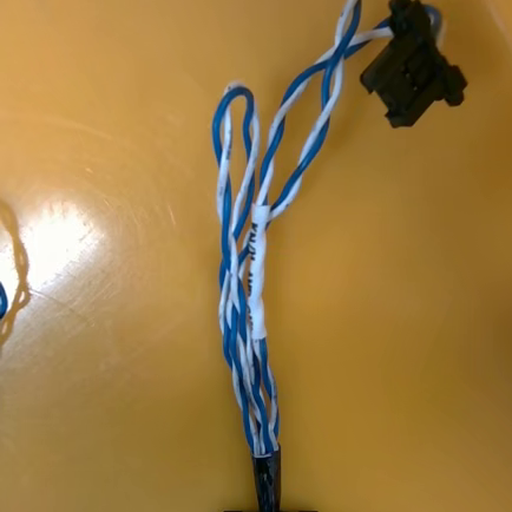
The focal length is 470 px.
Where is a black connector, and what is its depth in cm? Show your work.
Position in the image: (414, 45)
Edges: (360, 79), (437, 45)
Size in pixels = sqrt((437 - 360)**2 + (79 - 45)**2) = 84 px
Physical size ~ 1.1 cm
Distance = focal length * physical size / size in pixels = 470 * 1.1 / 84 = 6.2 cm
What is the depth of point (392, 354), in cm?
8.7
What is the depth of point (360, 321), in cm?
8.5
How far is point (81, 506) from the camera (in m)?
0.100
